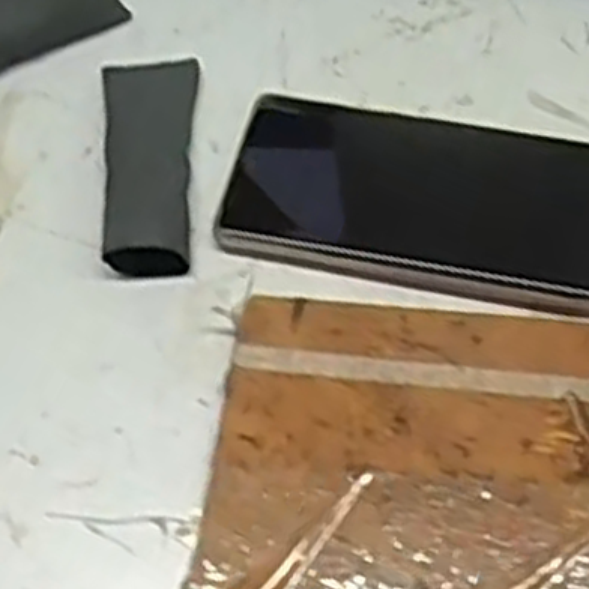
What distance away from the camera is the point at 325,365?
418 millimetres

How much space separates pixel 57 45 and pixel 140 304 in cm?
14.2

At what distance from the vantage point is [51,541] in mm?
410

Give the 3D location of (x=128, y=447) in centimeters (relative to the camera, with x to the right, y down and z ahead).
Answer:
(-6.0, 5.6, 42.6)

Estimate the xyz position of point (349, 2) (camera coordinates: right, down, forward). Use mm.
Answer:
(26, -137, 512)

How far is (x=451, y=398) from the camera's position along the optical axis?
40.8 centimetres

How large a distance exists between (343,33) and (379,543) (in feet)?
0.78

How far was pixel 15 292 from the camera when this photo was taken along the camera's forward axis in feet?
1.51

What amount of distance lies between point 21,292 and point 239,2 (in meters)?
0.17

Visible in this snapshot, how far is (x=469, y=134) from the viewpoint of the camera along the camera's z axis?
0.46 m

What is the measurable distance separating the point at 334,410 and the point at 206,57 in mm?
184

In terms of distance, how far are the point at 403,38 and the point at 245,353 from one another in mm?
174

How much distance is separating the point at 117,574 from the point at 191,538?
0.088ft

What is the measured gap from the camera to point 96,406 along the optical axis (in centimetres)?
43.4

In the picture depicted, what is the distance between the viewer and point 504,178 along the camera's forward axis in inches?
18.17

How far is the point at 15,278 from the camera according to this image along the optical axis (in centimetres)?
46.3

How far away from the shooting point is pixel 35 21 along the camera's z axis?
0.51 meters

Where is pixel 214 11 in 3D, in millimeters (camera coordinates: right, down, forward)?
(-37, -132, 514)
